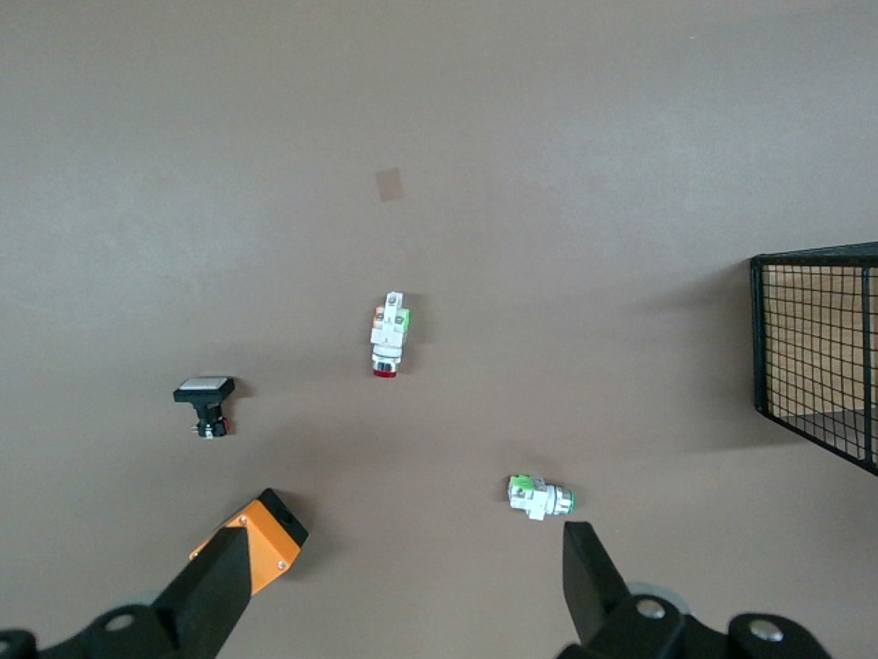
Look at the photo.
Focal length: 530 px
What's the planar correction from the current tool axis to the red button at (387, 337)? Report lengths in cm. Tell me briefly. Move 4.3 cm left and 3.1 cm up.
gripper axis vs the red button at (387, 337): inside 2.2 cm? Nope
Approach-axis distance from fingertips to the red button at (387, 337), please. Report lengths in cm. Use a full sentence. Moving straight along its axis, the tool tip reaches the level of the red button at (387, 337) after 34.6 cm.
